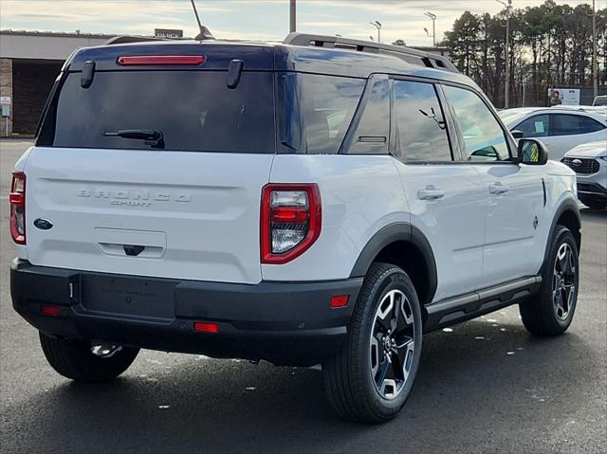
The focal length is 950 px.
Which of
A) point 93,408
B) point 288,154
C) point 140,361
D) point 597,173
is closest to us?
point 288,154

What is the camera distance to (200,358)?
246 inches

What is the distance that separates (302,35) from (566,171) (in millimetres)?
2972

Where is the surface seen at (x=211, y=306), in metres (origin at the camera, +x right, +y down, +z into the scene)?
(-0.42, 0.36, 4.35)

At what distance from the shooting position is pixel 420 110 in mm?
5488

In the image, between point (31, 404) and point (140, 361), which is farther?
point (140, 361)

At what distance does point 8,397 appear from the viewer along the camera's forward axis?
529 cm

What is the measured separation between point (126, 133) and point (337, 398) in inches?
66.1

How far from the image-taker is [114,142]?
4719 millimetres

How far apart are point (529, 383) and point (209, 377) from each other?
196 centimetres

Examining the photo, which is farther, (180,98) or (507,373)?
(507,373)

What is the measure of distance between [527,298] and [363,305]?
234 cm

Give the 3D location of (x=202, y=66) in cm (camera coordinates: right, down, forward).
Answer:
(-49, -78, 461)

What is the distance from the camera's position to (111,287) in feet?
15.0

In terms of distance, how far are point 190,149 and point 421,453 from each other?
71.3 inches

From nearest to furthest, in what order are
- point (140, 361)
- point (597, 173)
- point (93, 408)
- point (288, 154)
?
point (288, 154) < point (93, 408) < point (140, 361) < point (597, 173)

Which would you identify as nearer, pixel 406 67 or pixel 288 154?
pixel 288 154

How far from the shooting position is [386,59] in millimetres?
5320

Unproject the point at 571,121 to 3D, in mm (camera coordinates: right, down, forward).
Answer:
(5203, -2044, 18453)

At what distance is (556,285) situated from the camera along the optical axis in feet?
23.0

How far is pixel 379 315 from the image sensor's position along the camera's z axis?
4.85m

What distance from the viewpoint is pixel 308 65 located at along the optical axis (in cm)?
467

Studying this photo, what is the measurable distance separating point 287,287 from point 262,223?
32 centimetres
